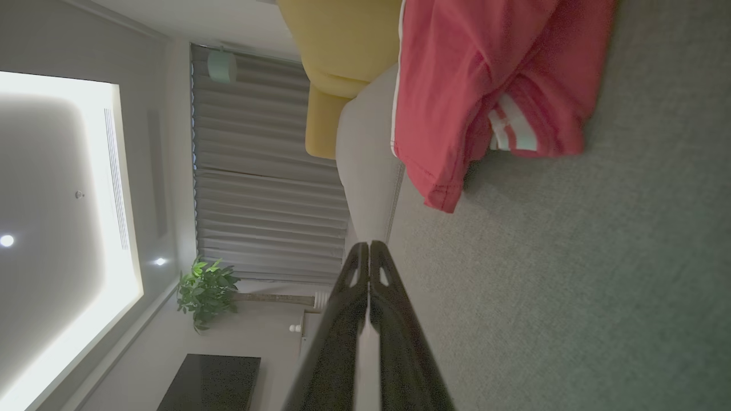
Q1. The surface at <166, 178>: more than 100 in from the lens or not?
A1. Yep

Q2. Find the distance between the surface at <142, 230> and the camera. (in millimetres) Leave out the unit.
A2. 3022

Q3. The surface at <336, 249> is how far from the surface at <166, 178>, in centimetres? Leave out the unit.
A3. 230.0

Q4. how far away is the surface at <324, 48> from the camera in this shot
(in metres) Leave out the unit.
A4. 0.901

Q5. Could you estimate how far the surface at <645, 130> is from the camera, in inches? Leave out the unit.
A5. 4.1

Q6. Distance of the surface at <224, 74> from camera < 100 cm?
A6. Nope

